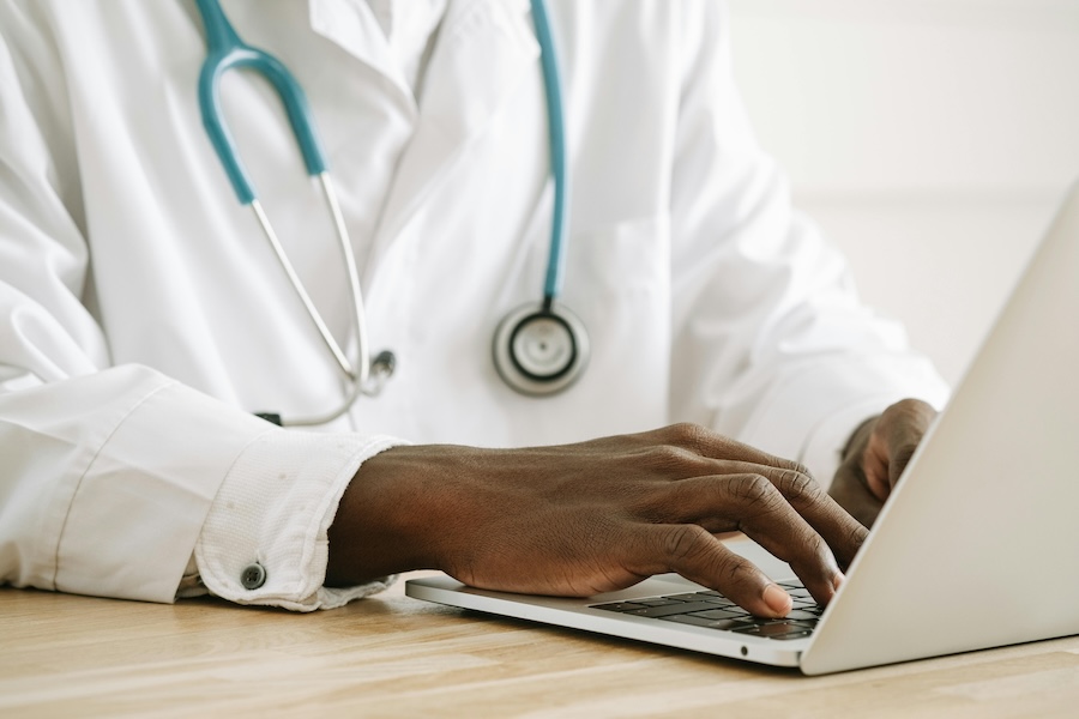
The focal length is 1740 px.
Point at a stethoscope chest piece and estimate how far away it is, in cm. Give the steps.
Pixel: (541, 349)
Opposite edges: (494, 362), (588, 336)
Span in the image = √((588 − 494)² + (362 − 336)²) = 98 px
Actual span ≈ 4.9 cm
Depth = focal length × actual span ÷ span in the image = 1740 × 4.9 ÷ 98 = 87.0 cm
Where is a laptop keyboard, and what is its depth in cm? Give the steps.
Pixel: (727, 612)
Opposite edges: (590, 605), (818, 617)
Span in the image = √((818 − 590)² + (617 − 605)²) = 228 px
Actual span ≈ 6.8 cm
Depth = focal length × actual span ÷ span in the image = 1740 × 6.8 ÷ 228 = 51.9 cm
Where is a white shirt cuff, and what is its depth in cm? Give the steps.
Pixel: (283, 520)
Opposite edges: (235, 602), (333, 434)
Span in the image = √((333 − 235)² + (602 − 434)²) = 194 px
Actual span ≈ 6.5 cm
Depth = focal length × actual span ÷ span in the image = 1740 × 6.5 ÷ 194 = 58.3 cm
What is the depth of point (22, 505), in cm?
60.6
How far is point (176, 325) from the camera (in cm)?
78.8
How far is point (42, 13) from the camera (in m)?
0.783
